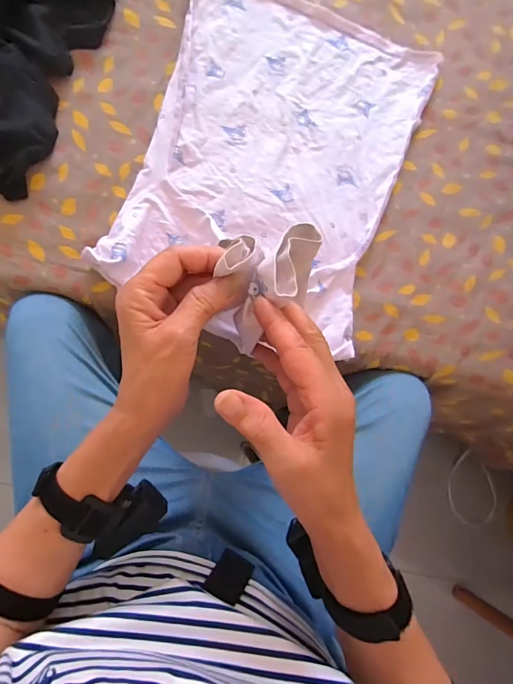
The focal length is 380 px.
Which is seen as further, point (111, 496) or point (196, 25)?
point (196, 25)

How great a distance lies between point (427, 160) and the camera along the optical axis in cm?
60.6

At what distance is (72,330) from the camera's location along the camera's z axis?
0.460 meters

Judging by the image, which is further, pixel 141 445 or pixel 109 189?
pixel 109 189

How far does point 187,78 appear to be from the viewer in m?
0.535

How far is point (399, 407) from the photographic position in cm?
52.4

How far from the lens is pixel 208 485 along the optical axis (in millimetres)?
439

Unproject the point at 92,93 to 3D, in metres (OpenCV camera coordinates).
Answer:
(-0.226, -0.333, 0.509)

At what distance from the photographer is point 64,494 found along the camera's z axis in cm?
24.9

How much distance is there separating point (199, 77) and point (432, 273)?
0.423m

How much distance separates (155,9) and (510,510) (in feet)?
4.441

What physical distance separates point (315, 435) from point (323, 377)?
3.6 cm

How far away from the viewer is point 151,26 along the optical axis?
1.792ft

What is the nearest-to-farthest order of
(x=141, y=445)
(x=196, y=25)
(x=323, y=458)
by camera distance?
(x=323, y=458)
(x=141, y=445)
(x=196, y=25)

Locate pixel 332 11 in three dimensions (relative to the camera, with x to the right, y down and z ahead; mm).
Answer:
(99, -471, 605)

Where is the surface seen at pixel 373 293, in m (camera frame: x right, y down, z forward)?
(0.152, -0.062, 0.562)

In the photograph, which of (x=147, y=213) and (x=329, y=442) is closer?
(x=329, y=442)

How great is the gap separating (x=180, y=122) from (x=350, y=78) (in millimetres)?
260

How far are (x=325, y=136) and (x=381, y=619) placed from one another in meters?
0.564

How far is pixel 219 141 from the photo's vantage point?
53.8 centimetres

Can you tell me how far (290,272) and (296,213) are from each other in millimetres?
302

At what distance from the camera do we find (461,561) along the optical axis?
1.065m

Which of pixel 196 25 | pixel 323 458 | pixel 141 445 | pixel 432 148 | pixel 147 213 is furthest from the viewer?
pixel 432 148
